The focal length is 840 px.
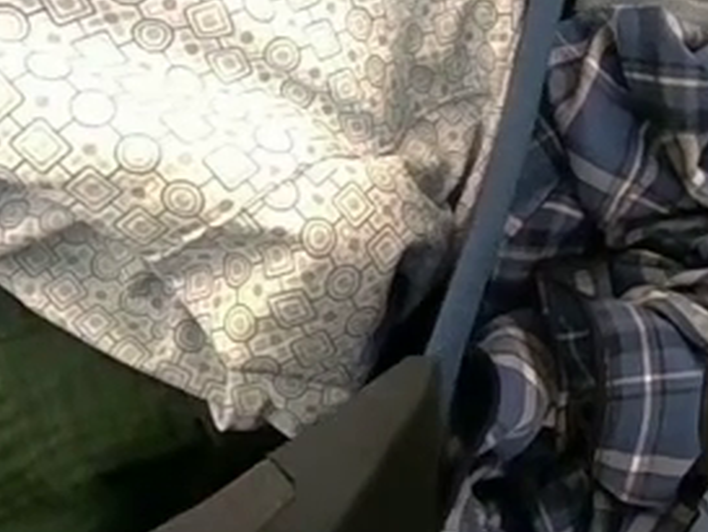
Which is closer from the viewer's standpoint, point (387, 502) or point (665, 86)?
point (387, 502)

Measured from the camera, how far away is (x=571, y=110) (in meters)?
0.239

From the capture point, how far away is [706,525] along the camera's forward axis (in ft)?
0.632

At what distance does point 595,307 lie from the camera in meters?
0.216

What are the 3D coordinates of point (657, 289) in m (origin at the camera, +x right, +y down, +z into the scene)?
(0.087, 0.007, 0.230)

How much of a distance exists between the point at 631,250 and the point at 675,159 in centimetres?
3.3

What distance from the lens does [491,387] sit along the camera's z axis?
0.214 meters

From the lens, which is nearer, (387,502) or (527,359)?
(387,502)

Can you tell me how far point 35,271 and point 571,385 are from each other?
0.140m

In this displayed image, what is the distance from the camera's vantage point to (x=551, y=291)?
0.245 meters

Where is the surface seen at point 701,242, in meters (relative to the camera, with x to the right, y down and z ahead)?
(0.103, -0.007, 0.237)

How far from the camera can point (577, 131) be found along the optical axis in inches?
9.48

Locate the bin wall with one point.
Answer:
(522, 125)

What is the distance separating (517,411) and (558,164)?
0.263 feet

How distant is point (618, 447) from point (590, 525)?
38mm

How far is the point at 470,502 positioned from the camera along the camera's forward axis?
0.788 feet

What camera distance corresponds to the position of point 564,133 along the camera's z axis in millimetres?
242

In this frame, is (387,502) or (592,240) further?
(592,240)

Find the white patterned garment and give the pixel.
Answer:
(73, 68)
